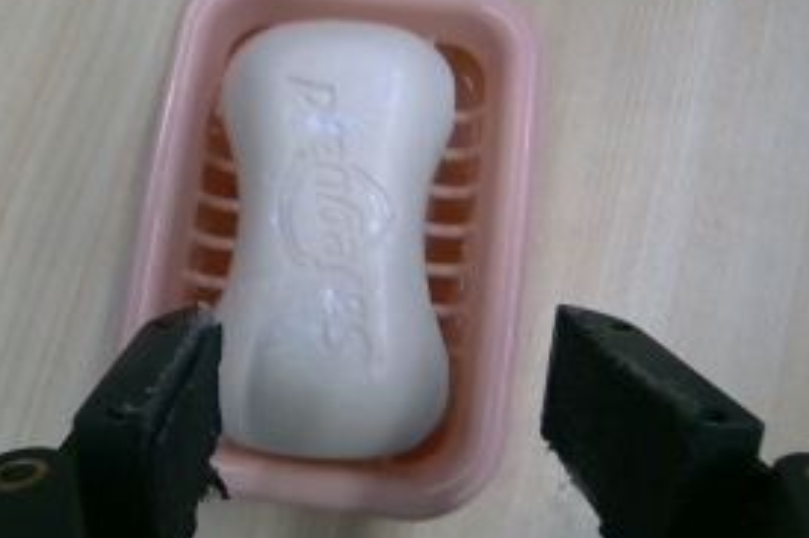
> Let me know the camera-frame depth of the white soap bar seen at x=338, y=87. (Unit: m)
about 0.127 metres
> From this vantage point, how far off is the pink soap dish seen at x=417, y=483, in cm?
about 13.2 centimetres
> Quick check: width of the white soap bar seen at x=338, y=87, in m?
about 0.036 metres
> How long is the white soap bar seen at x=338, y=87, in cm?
about 8.9 centimetres
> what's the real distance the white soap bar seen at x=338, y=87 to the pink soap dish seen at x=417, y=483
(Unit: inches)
about 3.2 inches
